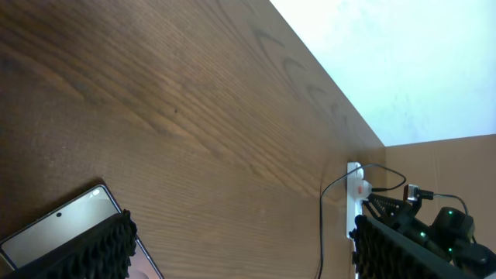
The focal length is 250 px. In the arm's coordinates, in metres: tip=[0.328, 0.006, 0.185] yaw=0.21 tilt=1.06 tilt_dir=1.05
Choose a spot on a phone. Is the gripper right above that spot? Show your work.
Phone: pixel (71, 227)
Going straight down, the gripper lands at: (78, 212)
Gap right in the picture ≈ -0.002 m
Gap up in the picture ≈ -0.013 m
Picture right, in the arm's axes = (cos(yaw), sin(yaw)) = (cos(0.21), sin(0.21)) = (0.978, 0.208)
Picture up, in the arm's axes = (-sin(yaw), cos(yaw)) = (-0.208, 0.978)
Move = gap right × picture right + gap up × picture up = -0.002 × (0.978, 0.208) + (-0.013) × (-0.208, 0.978) = (0.001, -0.013) m
Goal = tip + move = (0.328, 0.006) + (0.001, -0.013) = (0.329, -0.007) m
Distance to move = √(0.001² + (-0.013)²) = 0.013 m
Lined up (within 0.02 m)? 0.013 < 0.02, so yes
